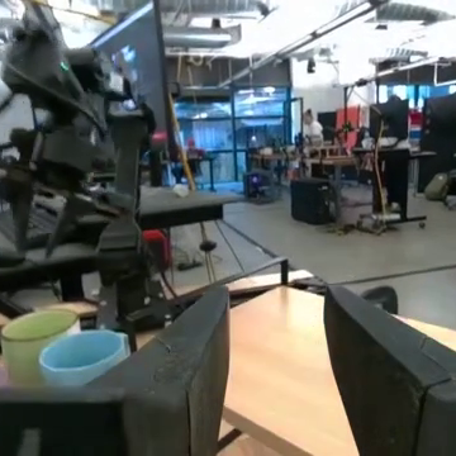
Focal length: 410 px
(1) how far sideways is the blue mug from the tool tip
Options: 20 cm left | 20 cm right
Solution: 20 cm left
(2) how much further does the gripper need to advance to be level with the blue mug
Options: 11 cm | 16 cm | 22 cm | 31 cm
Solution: 31 cm
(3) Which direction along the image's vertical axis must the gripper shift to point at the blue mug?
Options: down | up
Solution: down
